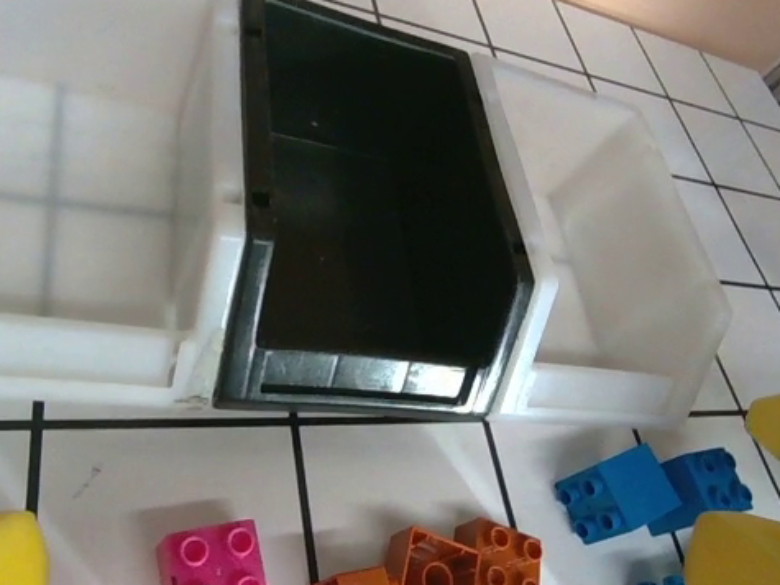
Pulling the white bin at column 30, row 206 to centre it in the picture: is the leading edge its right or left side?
right

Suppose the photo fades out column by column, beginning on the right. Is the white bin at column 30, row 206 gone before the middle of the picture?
no

